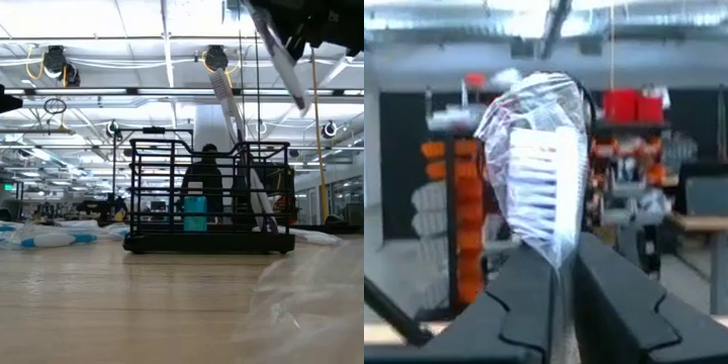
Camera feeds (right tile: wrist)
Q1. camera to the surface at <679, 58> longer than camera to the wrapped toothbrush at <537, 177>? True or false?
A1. true

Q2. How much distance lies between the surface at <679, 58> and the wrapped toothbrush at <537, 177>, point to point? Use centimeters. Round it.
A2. ~507 cm

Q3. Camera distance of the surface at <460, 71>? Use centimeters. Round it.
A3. I'd say 474 cm.

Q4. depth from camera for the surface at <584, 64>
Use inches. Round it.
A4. 189 in.

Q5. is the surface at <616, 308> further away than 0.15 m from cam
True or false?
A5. false

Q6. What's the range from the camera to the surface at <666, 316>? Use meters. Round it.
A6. Roughly 0.07 m from the viewpoint.

